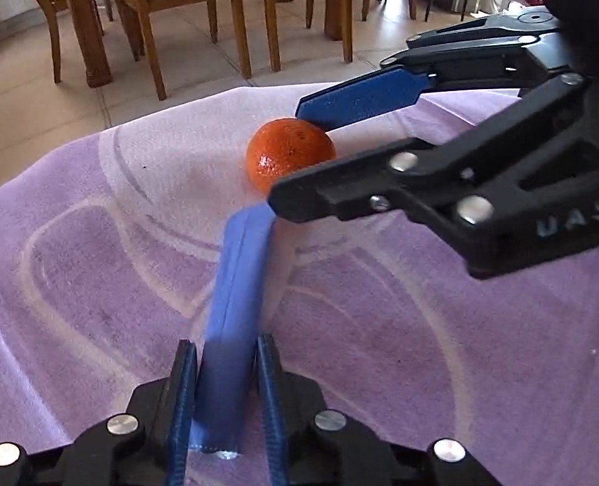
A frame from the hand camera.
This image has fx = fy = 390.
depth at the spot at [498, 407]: 12.2 cm
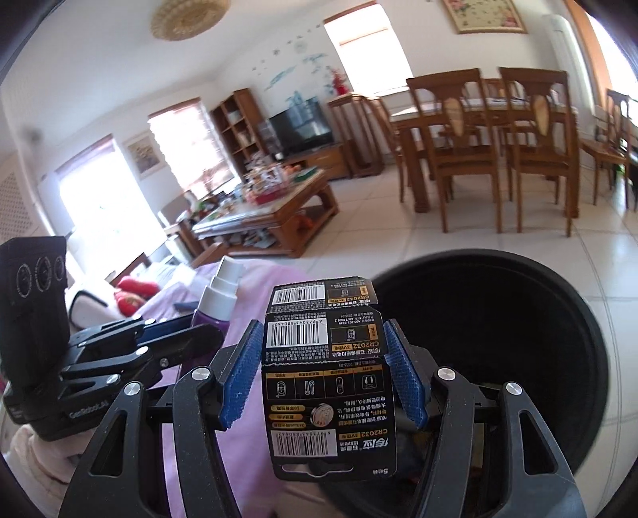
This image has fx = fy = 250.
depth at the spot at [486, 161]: 111.8 cm
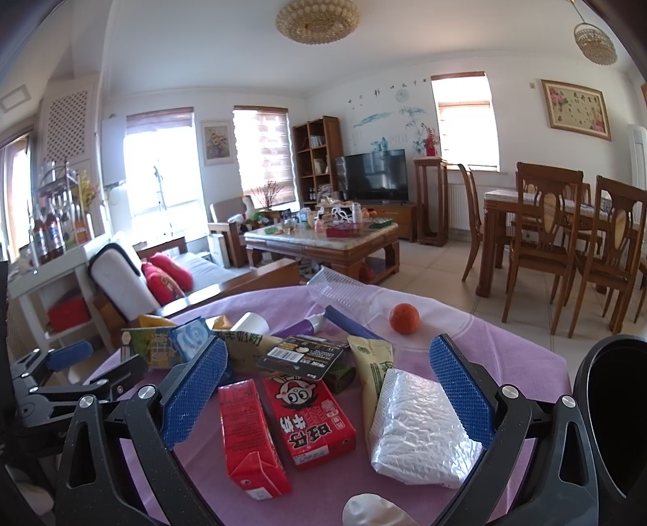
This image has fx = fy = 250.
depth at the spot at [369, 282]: 197.2 cm
